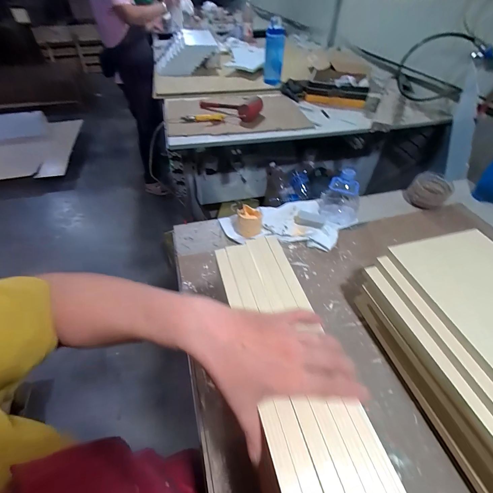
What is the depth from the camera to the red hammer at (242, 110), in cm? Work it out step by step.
Edge pixels: (199, 107), (263, 102)
True size across the view: about 29.3 cm
Apparent size = sqrt((263 - 199)^2 + (107 - 102)^2) = 64 px
Focal length: about 270 px
Depth = focal length * true size / apparent size = 270 * 29.3 / 64 = 123.6 cm
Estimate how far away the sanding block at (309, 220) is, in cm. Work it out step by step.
Edge pixels: (294, 216), (324, 223)
True size across the view: about 7.7 cm
Apparent size = sqrt((324 - 294)^2 + (223 - 216)^2) = 31 px
Depth = focal length * true size / apparent size = 270 * 7.7 / 31 = 67.1 cm
